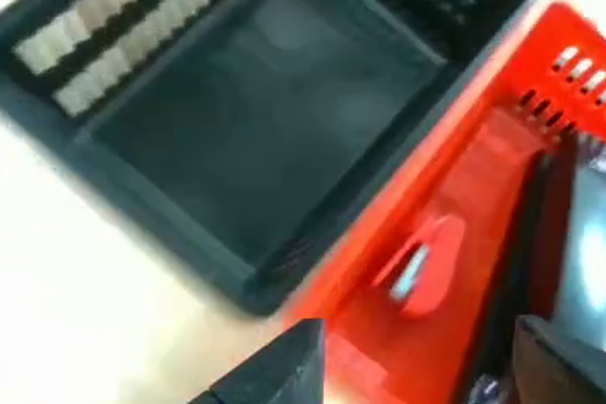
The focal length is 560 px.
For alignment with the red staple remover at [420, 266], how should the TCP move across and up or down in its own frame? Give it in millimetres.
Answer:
6 millimetres to the right; 24 millimetres down
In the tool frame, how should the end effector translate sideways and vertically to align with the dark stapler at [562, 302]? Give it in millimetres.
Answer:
47 millimetres to the right; 21 millimetres down
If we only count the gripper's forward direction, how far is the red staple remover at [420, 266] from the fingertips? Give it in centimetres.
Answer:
about 9.3 centimetres
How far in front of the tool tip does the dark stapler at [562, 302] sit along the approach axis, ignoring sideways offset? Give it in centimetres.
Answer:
about 5.7 centimetres
